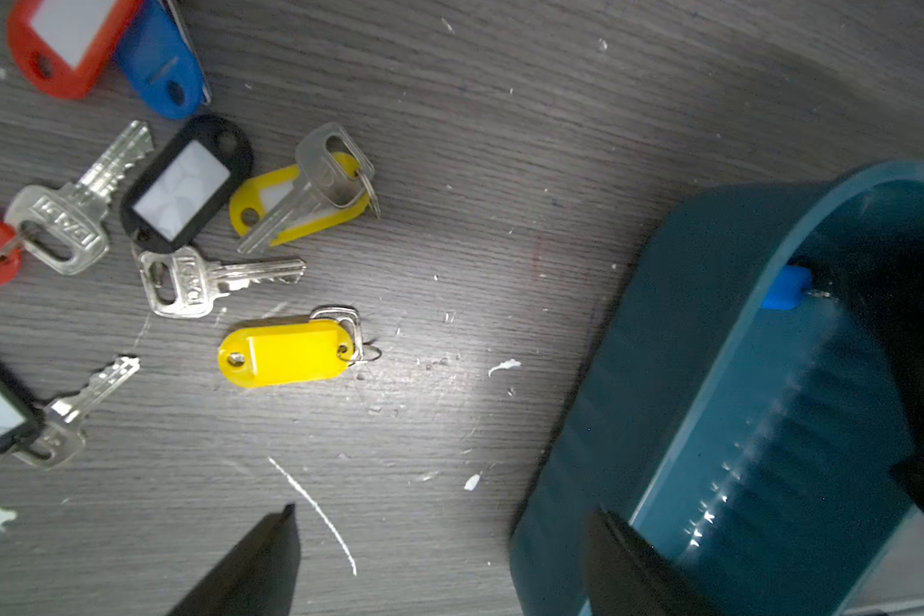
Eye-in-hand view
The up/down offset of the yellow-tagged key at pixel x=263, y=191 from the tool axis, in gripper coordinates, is 6.2 cm up.
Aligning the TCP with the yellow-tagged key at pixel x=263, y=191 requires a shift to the left.
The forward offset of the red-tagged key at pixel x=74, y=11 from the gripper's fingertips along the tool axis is 6.5 cm.
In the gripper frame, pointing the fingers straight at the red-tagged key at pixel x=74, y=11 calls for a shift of 9.4 cm to the left and 10.8 cm up.
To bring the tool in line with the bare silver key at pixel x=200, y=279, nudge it left.
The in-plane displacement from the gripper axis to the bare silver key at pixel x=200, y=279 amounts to 8.1 cm to the left and 3.6 cm up.
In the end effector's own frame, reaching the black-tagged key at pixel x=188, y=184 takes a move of 7.8 cm to the left, 6.6 cm up and 7.0 cm forward.
